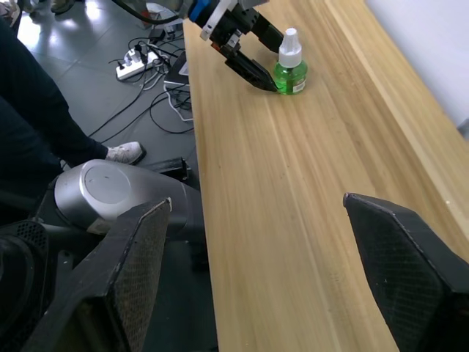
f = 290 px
[INFO] width across the white cap: 27 mm.
[INFO] the white cap z-depth: 354 mm.
[INFO] which bigger the bottle vs the white cap: The bottle.
[INFO] the bottle depth from viewpoint: 376 mm.
